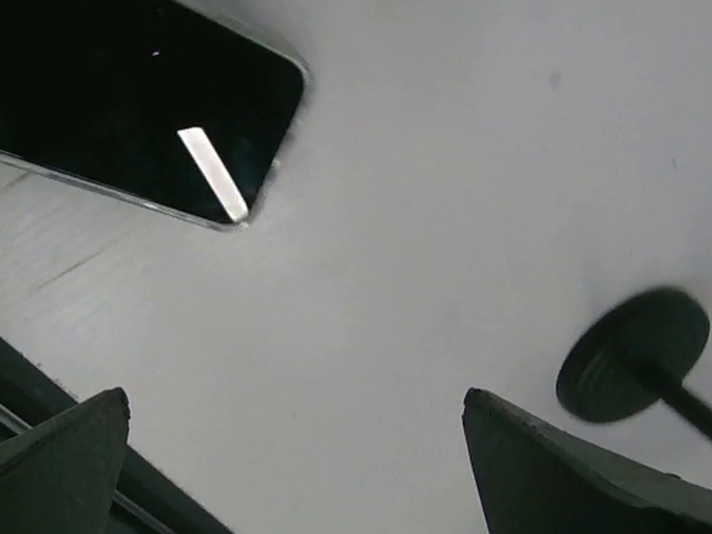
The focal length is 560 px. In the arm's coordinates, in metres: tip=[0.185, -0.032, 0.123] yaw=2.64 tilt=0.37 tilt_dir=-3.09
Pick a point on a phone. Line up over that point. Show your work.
Phone: pixel (102, 86)
Where the gripper would land: (210, 206)
Error right in the image ≈ -0.032 m
Error up in the image ≈ 0.051 m
Image right, in the arm's axes = (cos(yaw), sin(yaw)) = (cos(2.64), sin(2.64)) = (-0.877, 0.481)
Image up, in the arm's axes = (-sin(yaw), cos(yaw)) = (-0.481, -0.877)
Move = error right × image right + error up × image up = -0.032 × (-0.877, 0.481) + 0.051 × (-0.481, -0.877) = (0.004, -0.060) m
Target = tip + move = (0.185, -0.032) + (0.004, -0.060) = (0.189, -0.092) m
Length of the move = √(0.004² + (-0.060)²) = 0.060 m
Lined up before moving (within 0.02 m)? 0.060 ≥ 0.02, so no
